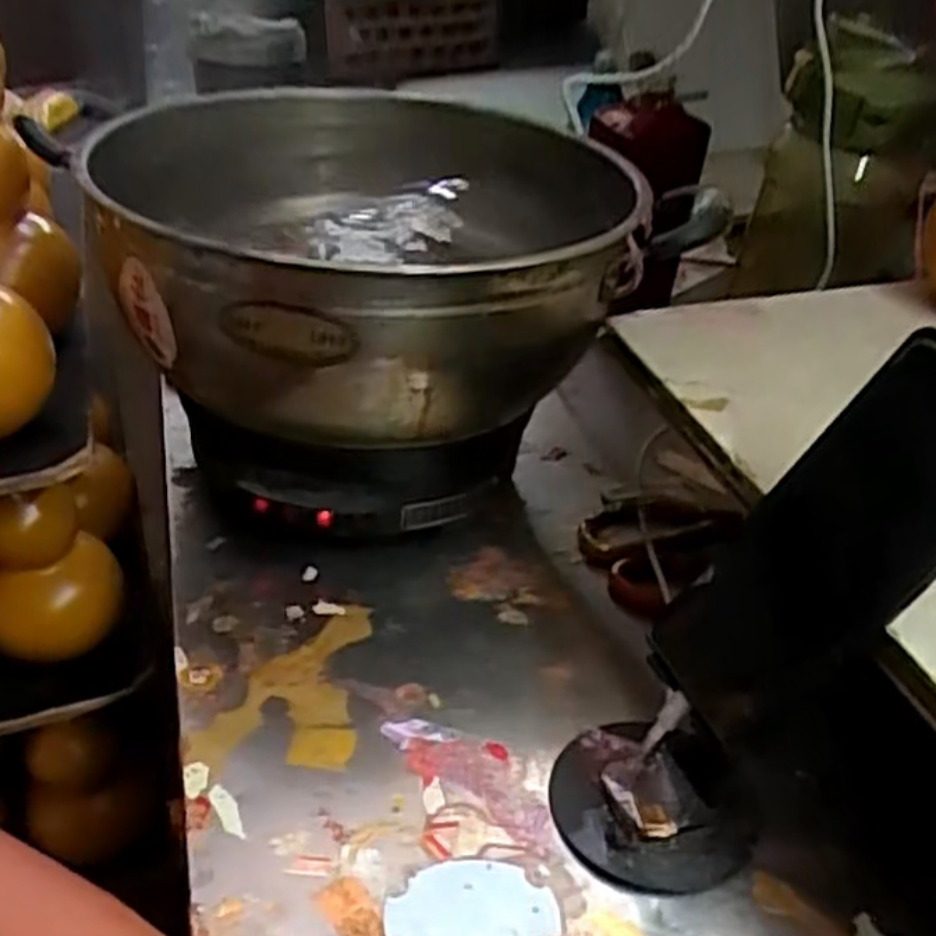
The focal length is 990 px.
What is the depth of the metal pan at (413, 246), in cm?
57.5
